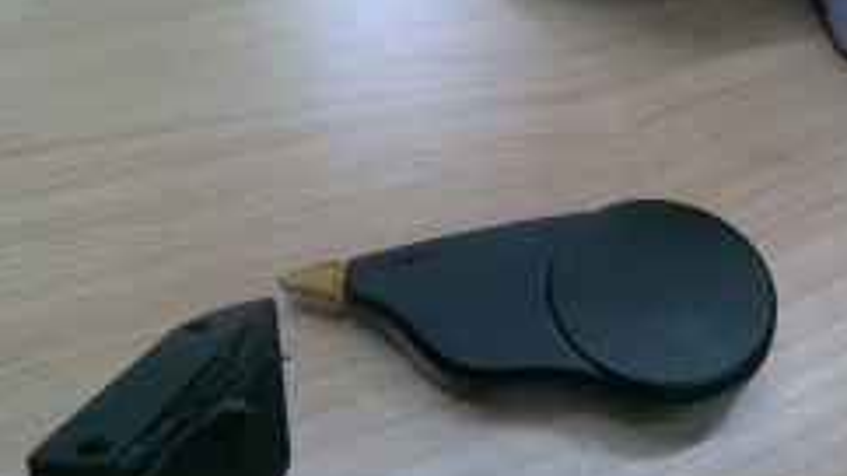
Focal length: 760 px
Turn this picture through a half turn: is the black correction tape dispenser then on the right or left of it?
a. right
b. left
b
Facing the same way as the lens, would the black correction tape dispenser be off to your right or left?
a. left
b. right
b
